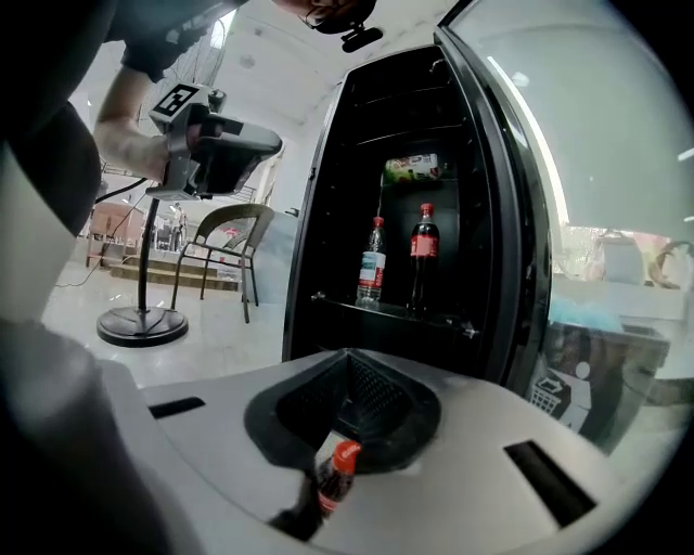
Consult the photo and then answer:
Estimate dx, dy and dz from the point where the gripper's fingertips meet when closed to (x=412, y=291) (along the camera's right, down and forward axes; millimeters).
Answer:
(156, -8, 247)

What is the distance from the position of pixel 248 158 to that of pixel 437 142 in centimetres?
66.0

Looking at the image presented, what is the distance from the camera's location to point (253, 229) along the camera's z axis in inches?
35.70

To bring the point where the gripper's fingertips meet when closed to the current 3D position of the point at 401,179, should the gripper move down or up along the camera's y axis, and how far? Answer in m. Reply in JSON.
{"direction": "up", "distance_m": 0.387}

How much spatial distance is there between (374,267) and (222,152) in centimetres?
38.5

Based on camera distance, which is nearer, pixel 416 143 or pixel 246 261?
pixel 416 143

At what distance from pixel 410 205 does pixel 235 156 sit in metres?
0.53

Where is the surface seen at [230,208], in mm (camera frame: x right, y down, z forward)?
(-632, -339, 737)

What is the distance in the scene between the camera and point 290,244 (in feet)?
5.16

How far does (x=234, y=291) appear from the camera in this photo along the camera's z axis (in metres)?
1.67

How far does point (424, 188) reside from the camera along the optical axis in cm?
50.5

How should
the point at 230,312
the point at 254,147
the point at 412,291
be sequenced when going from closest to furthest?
1. the point at 254,147
2. the point at 412,291
3. the point at 230,312

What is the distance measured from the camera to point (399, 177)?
525mm

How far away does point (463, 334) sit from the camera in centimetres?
20.9

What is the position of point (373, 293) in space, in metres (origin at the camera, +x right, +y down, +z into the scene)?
(0.070, 0.058, 0.424)

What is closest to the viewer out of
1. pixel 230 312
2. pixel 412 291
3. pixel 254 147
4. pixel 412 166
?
pixel 254 147

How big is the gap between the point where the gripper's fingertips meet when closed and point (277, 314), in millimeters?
1144

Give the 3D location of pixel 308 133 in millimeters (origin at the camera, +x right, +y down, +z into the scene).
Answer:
(-744, -2644, 2532)

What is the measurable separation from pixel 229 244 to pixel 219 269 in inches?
32.10

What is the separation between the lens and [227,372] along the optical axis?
1.229ft

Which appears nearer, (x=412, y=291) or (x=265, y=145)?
(x=265, y=145)

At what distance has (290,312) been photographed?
1.103 ft

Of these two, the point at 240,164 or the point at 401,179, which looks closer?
the point at 240,164

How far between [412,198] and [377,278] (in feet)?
1.09

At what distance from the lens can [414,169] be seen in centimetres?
48.6

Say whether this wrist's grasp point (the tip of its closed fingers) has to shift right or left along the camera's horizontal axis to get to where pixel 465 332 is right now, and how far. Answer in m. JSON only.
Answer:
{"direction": "right", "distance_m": 0.187}

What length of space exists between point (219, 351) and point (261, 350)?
0.16 meters
